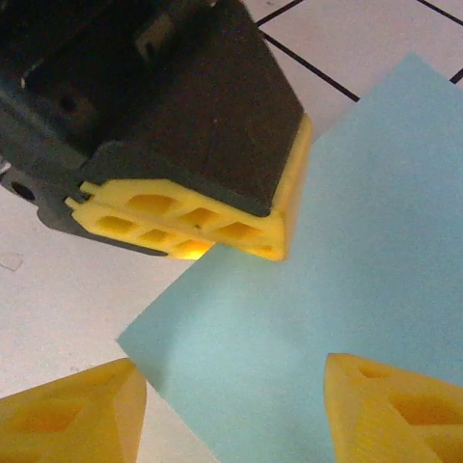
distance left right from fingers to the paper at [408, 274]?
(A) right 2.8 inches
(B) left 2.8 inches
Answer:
A
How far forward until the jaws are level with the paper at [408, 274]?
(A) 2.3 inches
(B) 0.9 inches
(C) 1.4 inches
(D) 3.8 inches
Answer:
A
